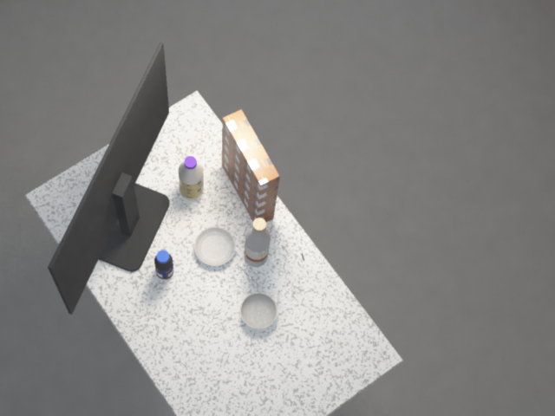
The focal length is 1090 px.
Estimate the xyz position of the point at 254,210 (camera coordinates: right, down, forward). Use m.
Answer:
(-0.056, 0.005, 2.670)

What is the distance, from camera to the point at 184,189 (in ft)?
8.87

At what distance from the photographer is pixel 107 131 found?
359.0cm

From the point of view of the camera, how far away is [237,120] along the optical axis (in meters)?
2.54

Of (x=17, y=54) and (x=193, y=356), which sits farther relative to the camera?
(x=17, y=54)

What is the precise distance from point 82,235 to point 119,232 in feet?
1.18

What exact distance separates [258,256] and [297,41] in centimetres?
132.5

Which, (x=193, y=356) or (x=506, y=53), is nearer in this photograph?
(x=193, y=356)

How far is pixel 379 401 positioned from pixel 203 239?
93.2 cm

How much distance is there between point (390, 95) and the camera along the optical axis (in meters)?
3.70

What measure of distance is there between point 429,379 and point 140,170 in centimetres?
123.3

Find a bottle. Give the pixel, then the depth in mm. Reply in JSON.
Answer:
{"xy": [257, 243], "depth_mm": 2564}

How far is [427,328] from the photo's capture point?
11.190 ft

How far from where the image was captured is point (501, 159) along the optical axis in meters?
3.63

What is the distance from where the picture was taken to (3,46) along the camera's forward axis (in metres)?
3.68

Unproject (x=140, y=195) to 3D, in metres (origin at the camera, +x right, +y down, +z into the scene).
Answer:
(-0.347, -0.032, 2.748)

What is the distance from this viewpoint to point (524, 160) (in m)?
3.64

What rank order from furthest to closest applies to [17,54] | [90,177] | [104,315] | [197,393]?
1. [17,54]
2. [104,315]
3. [90,177]
4. [197,393]
